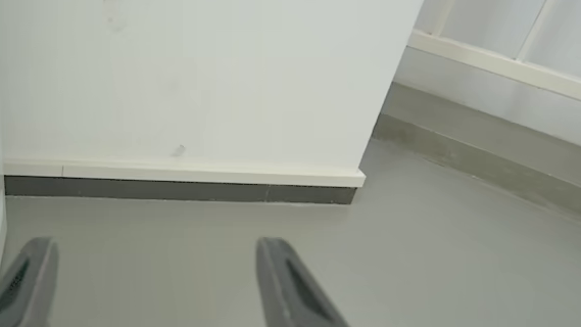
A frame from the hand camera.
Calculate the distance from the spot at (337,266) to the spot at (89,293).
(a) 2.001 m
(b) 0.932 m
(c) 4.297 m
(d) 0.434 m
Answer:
d
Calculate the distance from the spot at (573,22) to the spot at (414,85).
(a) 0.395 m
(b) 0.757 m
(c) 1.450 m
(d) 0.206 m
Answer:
a
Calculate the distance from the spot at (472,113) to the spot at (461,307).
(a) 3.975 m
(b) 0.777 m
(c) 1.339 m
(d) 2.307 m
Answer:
b
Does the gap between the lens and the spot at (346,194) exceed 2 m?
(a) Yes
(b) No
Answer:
b
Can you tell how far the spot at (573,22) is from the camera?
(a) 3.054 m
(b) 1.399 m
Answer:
b
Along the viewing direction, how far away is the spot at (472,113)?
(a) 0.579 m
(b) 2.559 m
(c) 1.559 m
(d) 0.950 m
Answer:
c
